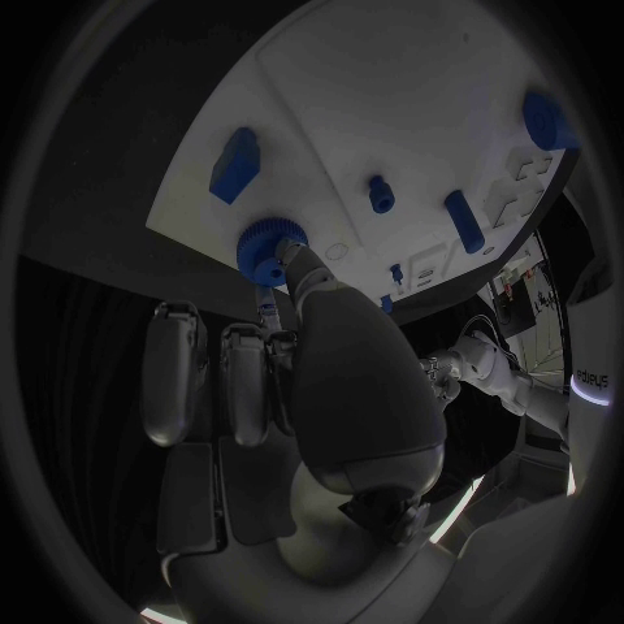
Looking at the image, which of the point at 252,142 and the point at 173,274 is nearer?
the point at 252,142

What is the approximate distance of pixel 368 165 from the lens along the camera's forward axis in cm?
7.8

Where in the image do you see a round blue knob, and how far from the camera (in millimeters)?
(269, 248), 130 millimeters

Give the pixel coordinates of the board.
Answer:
(390, 105)

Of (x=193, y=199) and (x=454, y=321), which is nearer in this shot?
(x=193, y=199)

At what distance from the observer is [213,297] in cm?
21.0

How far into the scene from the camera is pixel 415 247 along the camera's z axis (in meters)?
0.179

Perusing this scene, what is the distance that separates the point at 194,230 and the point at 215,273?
60 mm

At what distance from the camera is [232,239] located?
5.03 inches

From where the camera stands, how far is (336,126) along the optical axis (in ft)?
0.198

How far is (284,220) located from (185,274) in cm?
11.9

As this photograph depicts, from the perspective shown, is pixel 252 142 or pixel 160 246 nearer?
pixel 252 142

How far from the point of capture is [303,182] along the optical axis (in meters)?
0.097

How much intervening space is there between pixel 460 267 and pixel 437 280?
4.9cm

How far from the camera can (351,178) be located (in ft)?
0.280

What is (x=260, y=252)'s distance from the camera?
0.432 ft

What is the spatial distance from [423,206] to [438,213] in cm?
2.2

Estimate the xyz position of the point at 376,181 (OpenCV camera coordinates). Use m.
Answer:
(0.038, -0.059, 0.083)

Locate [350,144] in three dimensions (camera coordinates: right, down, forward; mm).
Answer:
(21, -65, 68)
